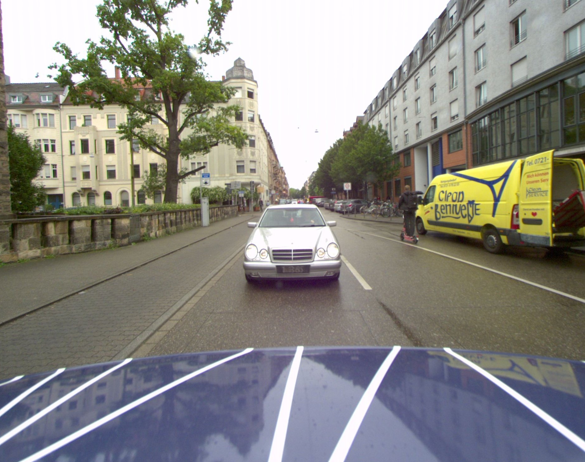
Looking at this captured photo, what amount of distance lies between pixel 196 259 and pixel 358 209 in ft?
71.3

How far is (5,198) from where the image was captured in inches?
377

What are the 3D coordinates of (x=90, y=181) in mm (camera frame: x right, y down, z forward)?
(-27708, -7047, 40049)

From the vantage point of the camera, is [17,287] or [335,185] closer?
[17,287]

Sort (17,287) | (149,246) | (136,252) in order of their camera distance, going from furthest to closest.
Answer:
(149,246) → (136,252) → (17,287)

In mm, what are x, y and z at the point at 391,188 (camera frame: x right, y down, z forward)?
(15038, -6496, 41894)

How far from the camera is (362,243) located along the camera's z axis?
1073 cm

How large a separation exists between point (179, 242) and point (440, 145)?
26364mm

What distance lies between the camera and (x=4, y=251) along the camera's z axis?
717 centimetres

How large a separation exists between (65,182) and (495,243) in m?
50.6

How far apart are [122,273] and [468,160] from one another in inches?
977

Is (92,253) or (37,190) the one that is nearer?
(92,253)

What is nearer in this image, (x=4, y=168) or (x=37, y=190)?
(x=4, y=168)

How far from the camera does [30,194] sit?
13535 mm

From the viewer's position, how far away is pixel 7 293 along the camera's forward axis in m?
5.55

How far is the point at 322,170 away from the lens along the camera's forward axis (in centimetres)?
5833

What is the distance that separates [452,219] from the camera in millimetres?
9305

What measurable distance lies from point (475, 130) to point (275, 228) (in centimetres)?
2134

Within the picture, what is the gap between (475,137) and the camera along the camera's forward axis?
20.9 metres

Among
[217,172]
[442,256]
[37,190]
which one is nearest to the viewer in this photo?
[442,256]

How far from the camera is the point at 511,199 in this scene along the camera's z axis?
675 cm

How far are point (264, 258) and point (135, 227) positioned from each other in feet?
26.5

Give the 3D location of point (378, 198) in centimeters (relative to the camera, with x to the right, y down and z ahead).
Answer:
(1344, -522, 4352)
